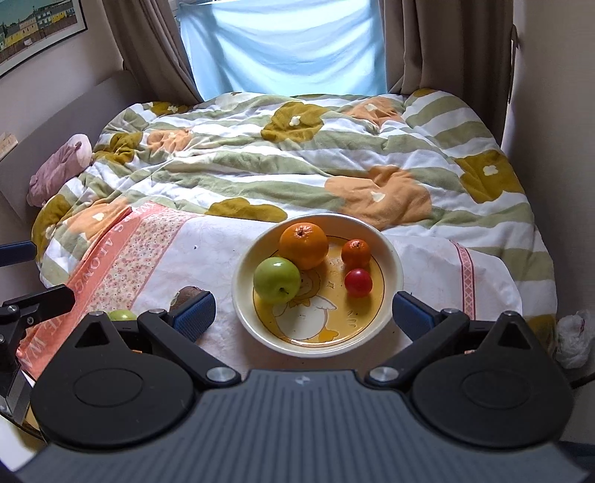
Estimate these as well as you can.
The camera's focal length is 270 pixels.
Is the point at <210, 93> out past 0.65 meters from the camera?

yes

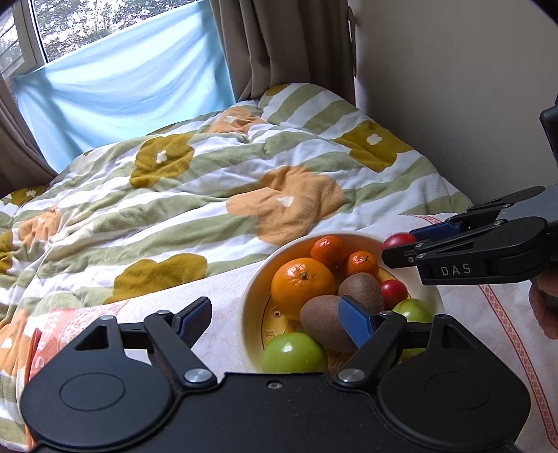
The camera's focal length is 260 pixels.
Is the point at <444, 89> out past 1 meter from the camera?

no

